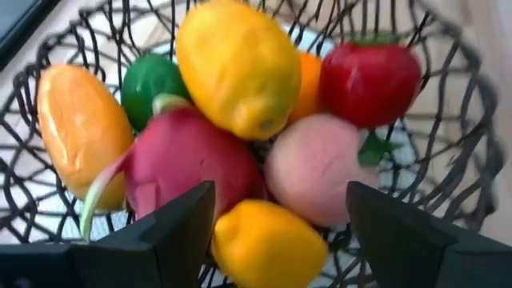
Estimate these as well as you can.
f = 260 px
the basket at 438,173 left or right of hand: right
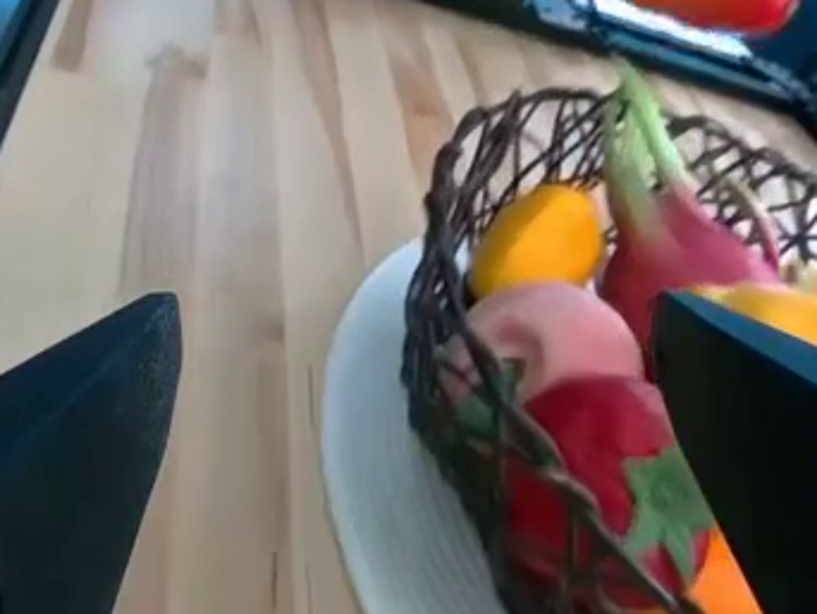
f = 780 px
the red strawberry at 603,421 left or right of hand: right
